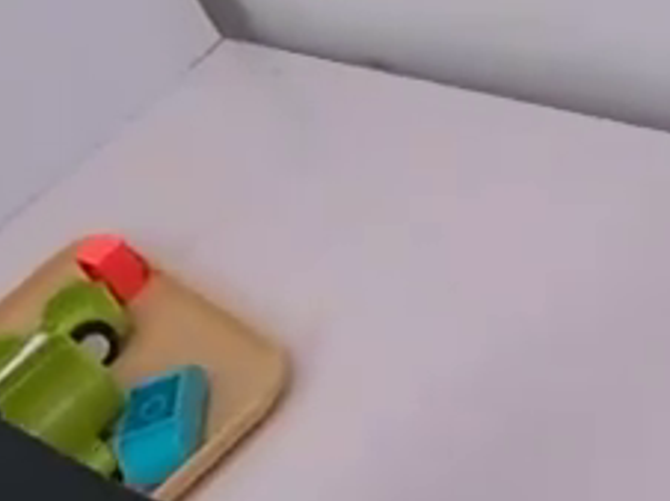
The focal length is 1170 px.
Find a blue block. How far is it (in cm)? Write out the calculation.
Location: (161, 428)
Edge pixels: (117, 426), (203, 426)
Size in pixels = 203 - 117 = 86 px
Physical size ≈ 4.1 cm
Depth = focal length * physical size / size in pixels = 1170 * 4.1 / 86 = 55.8 cm
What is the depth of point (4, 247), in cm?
82.0
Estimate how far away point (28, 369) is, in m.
0.566
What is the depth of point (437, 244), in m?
0.569
